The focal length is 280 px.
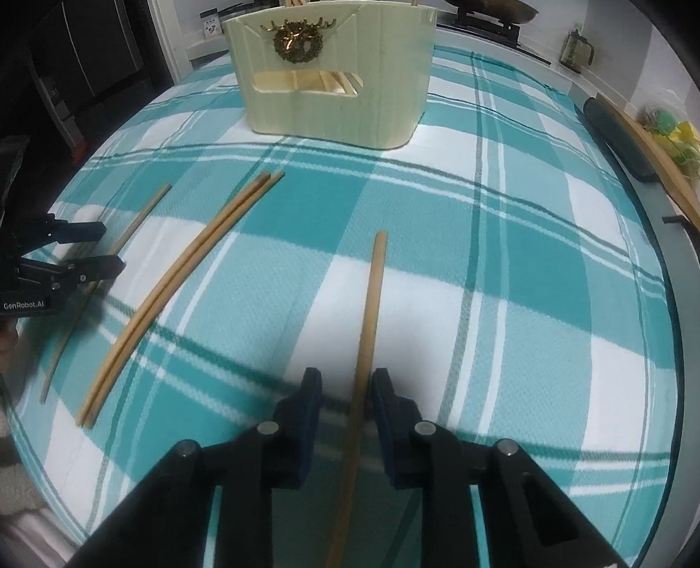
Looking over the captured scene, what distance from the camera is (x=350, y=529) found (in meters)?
0.087

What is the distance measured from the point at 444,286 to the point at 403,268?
0.082 ft

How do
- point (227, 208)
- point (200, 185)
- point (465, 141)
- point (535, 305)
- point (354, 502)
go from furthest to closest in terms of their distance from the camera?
1. point (465, 141)
2. point (200, 185)
3. point (227, 208)
4. point (535, 305)
5. point (354, 502)

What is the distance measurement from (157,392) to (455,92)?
0.428m

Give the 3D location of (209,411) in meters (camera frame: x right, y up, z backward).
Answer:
(-0.070, -0.063, -0.113)

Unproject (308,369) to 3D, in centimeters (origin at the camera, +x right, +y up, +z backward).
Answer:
(-1.9, -3.8, -11.8)

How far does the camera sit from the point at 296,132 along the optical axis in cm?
21.3

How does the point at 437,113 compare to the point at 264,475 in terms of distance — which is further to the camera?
the point at 437,113

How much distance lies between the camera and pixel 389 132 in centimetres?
18.9

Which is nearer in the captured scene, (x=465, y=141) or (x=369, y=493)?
(x=369, y=493)

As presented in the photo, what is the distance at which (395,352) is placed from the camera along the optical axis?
0.128 m

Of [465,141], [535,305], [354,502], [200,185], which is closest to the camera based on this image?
[354,502]

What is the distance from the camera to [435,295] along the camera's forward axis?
142 millimetres

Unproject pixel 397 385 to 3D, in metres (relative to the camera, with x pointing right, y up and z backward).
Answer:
(0.022, -0.047, -0.121)

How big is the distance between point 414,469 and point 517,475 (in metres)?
0.031

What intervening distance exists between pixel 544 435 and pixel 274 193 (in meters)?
0.226

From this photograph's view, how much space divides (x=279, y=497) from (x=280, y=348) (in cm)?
7.4

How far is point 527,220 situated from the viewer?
16.8cm

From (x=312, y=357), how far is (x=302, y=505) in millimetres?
73

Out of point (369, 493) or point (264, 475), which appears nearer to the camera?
point (264, 475)

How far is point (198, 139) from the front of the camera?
234 millimetres

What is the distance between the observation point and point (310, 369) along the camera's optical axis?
118mm

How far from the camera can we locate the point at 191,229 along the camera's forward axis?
0.169 metres
